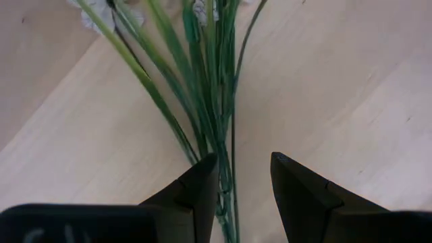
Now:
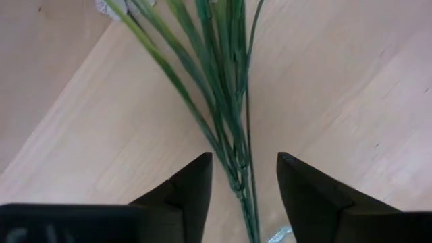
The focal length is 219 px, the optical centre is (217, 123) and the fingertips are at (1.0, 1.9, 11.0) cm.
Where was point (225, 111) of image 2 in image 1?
[210, 134]
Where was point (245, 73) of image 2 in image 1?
[232, 95]
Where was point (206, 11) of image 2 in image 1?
[194, 35]
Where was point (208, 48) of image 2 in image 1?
[195, 70]
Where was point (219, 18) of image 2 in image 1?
[207, 42]
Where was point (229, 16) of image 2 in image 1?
[218, 40]
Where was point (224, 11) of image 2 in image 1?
[213, 35]
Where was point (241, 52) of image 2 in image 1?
[229, 75]
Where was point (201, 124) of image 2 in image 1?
[184, 146]
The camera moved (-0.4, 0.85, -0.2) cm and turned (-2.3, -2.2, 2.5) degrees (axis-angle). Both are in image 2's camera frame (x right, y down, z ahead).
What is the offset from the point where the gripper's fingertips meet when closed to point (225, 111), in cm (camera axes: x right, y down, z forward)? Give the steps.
In image 1: (210, 134)
Lens distortion: small
With the camera's turn undone = (210, 134) rotated by (2.3, 2.2, -2.5) degrees = (219, 125)
Shift in y = 125 - 111 = 14 px
Pixels from centre = 125 - 123 = 2 px
Depth = (focal length × move down - pixels from centre × move ahead) / shift = (219 × 0.85 - 2 × (-0.2)) / 14 = (186.15 - (-0.4)) / 14 = 186.55 / 14 = 13.3 cm
Right of the camera = (x - centre x) × depth / focal length = (225 - 217) × 13.3 / 219 = 0.5 cm
Down from the camera = (y - centre y) × depth / focal length = (111 - 123) × 13.3 / 219 = -0.7 cm
From the fingertips = (right, down, depth) - fingertips = (0.5, -0.7, 13.3) - (1.0, 1.9, 11.0) = (-0.5, -2.6, 2.3) cm
Between the fingers? no
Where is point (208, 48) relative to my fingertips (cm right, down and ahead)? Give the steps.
In image 1: (195, 70)
Lens distortion: small
With the camera's turn undone = (195, 70) rotated by (2.3, 2.2, -2.5) degrees = (201, 62)
Shift in y = 62 - 48 = 14 px
Pixels from centre = 62 - 123 = -61 px
Depth = (focal length × move down - pixels from centre × move ahead) / shift = (219 × 0.85 - (-61) × (-0.2)) / 14 = (186.15 - 12.2) / 14 = 173.95 / 14 = 12.4 cm
Right of the camera = (x - centre x) × depth / focal length = (208 - 217) × 12.4 / 219 = -0.5 cm
Down from the camera = (y - centre y) × depth / focal length = (48 - 123) × 12.4 / 219 = -4.2 cm
From the fingertips = (right, down, depth) - fingertips = (-0.5, -4.2, 12.4) - (1.0, 1.9, 11.0) = (-1.5, -6.1, 1.4) cm
Between the fingers? no
